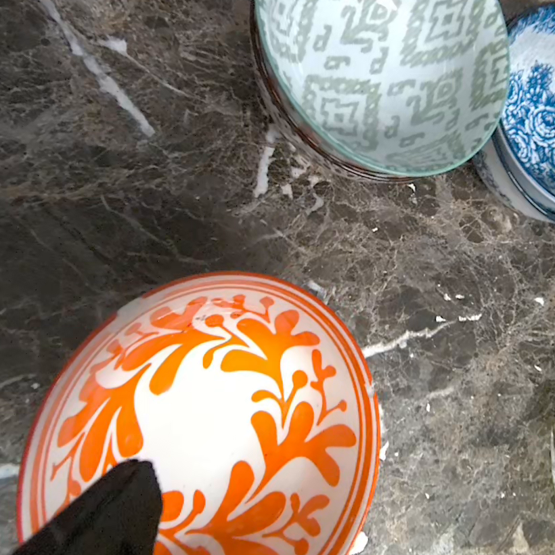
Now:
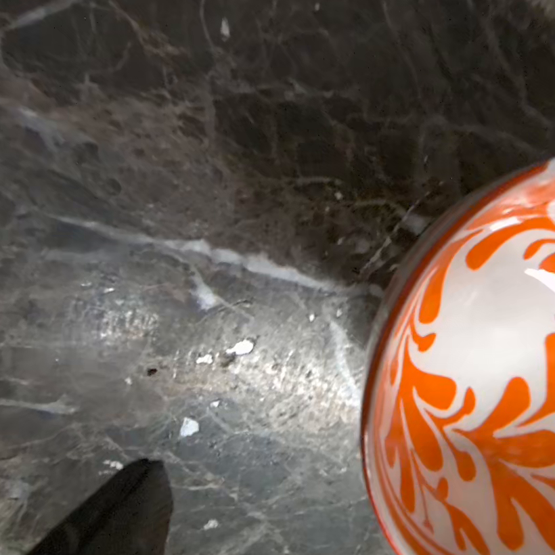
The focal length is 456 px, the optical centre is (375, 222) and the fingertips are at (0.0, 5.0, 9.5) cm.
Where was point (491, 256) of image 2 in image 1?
[175, 378]
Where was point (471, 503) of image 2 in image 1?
out of view
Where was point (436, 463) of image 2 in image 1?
out of view
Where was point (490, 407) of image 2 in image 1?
[220, 497]
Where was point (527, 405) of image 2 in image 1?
[252, 481]
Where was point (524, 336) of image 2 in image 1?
[233, 426]
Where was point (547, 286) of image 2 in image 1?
[234, 380]
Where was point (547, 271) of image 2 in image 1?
[225, 370]
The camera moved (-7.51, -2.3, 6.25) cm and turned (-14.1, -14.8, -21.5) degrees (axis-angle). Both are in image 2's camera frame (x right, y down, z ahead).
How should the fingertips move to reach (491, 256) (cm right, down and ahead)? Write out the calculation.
In image 1: (175, 378)
Lens distortion: small
Corrected for the turn = (175, 378) rotated by (14.1, 14.8, 21.5) degrees = (288, 202)
Parallax in x = 288 - 491 = -203 px
Pixels from centre = 288 - 375 = -87 px
Depth = (focal length * move right - pixels from centre * move ahead) / parallax = (456 * (-7.51) - (-87) * 6.25) / (-203) = (-3424.56 - (-543.75)) / (-203) = -2880.81 / (-203) = 14.2 cm
Right of the camera = (x - centre x) * depth / focal length = (491 - 375) * 14.2 / 456 = 3.6 cm
Down from the camera = (y - centre y) * depth / focal length = (256 - 222) * 14.2 / 456 = 1.1 cm
Offset = (right, down, depth) - fingertips = (3.6, 1.1, 14.2) - (0.0, 5.0, 9.5) = (3.6, -3.9, 4.7) cm
Between the fingers? no
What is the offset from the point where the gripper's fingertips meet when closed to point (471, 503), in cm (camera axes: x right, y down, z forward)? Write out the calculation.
In image 1: out of view, so can't triangulate
Estimated depth ~ 13.3 cm
Right of the camera ~ 2.8 cm
Down from the camera ~ 7.7 cm
Offset = (right, down, depth) - fingertips = (2.8, 7.7, 13.3) - (0.0, 5.0, 9.5) = (2.8, 2.7, 3.8) cm
Between the fingers? no
